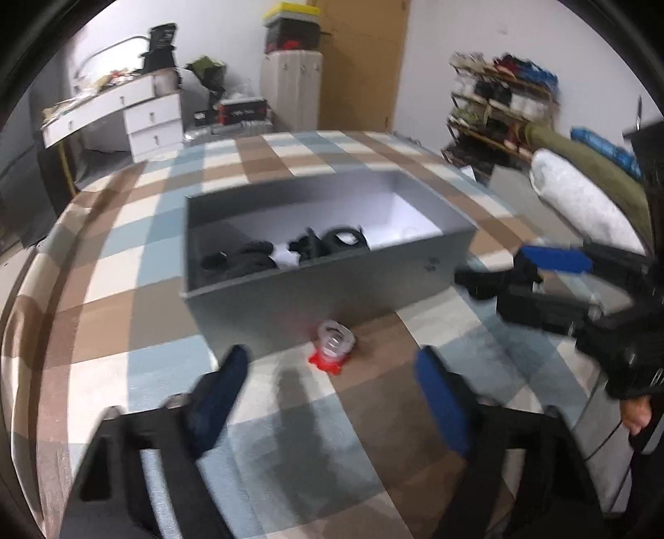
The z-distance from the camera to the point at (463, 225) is 6 in.
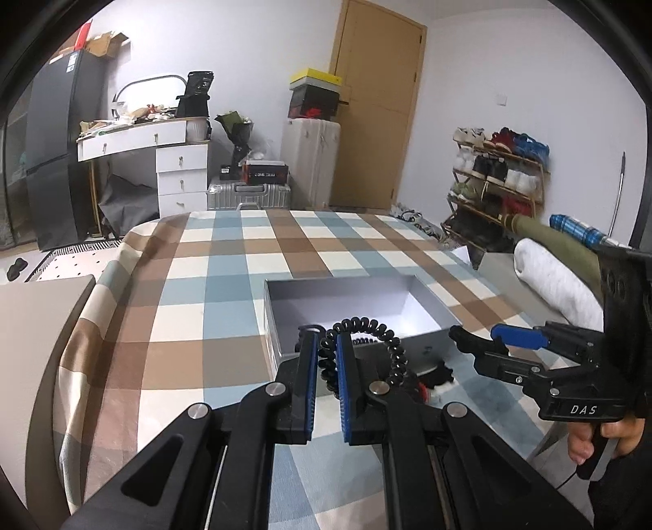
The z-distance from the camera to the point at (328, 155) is 58 in.
